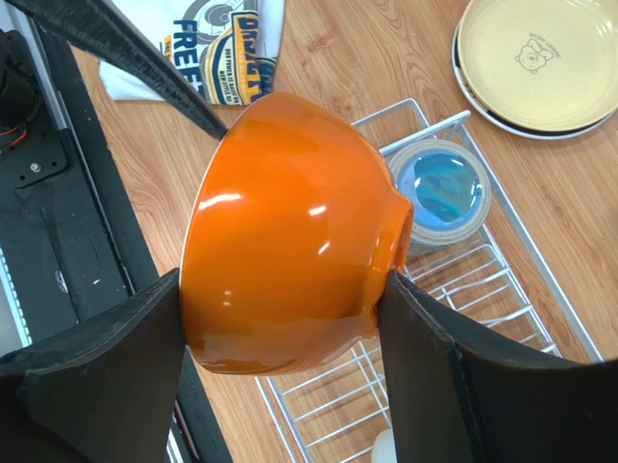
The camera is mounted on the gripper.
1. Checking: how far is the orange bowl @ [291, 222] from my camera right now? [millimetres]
121 millimetres
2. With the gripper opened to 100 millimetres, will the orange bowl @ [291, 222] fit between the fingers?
Yes
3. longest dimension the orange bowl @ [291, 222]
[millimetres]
95 millimetres
